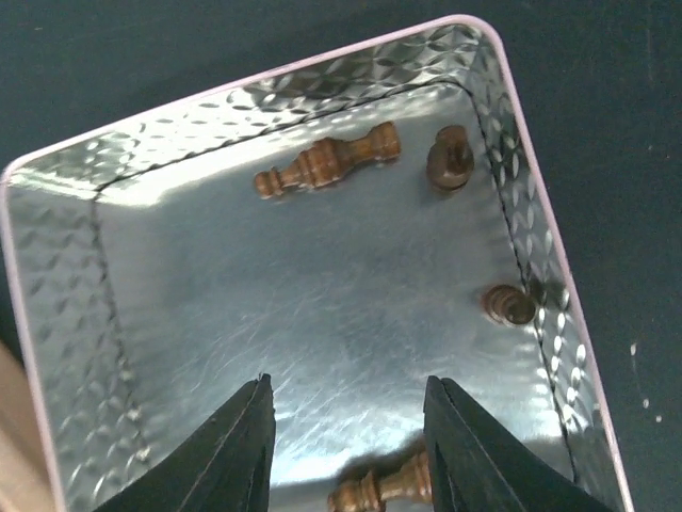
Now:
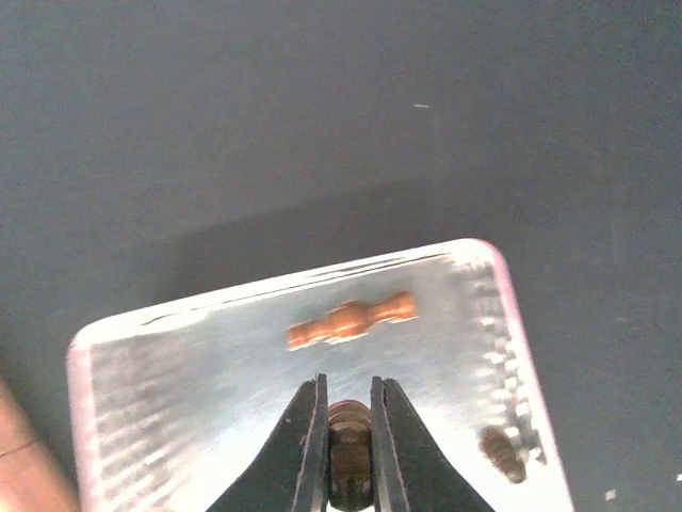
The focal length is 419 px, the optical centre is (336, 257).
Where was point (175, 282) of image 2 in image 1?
hidden
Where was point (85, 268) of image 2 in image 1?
[27, 136]
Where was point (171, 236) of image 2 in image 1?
[119, 91]
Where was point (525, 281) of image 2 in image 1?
[535, 109]
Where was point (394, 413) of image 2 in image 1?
on the gripper
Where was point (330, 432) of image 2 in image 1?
on the gripper
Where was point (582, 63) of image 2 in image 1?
out of view
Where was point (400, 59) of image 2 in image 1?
out of view
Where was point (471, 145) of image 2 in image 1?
out of view
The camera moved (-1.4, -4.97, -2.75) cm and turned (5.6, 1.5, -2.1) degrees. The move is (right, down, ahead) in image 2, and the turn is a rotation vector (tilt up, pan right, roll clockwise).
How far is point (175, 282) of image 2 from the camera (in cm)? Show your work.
In image 1: hidden, so can't triangulate
Depth by eye ≈ 21.8 cm
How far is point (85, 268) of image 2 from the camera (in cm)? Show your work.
In image 1: (27, 136)
Lens distortion: small
Corrected for the turn = (27, 136) rotated by (-5.6, -1.5, 2.1) degrees = (22, 166)
Parallax in y = 166 - 268 = -102 px
Pixels from centre = 166 - 257 = -91 px
Depth = (focal length * move down - pixels from centre * move ahead) / parallax = (419 * (-4.97) - (-91) * (-2.75)) / (-102) = (-2082.43 - 250.25) / (-102) = -2332.68 / (-102) = 22.9 cm
